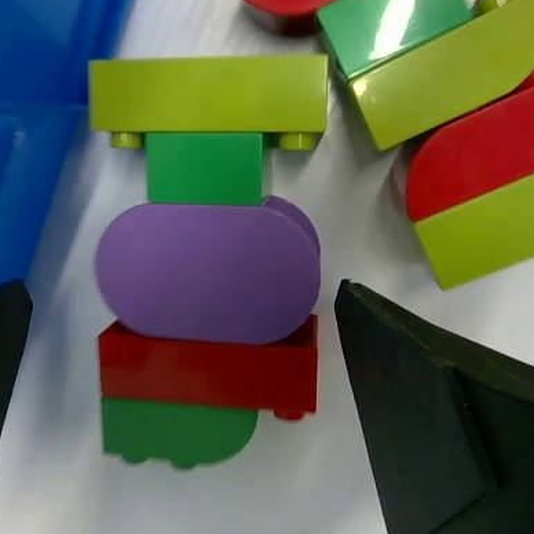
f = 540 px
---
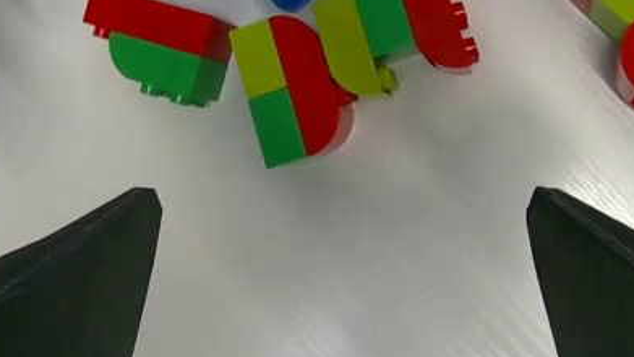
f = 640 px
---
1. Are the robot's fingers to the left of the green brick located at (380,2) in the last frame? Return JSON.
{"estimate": true}
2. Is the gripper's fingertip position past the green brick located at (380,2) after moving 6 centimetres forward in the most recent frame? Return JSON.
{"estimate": false}
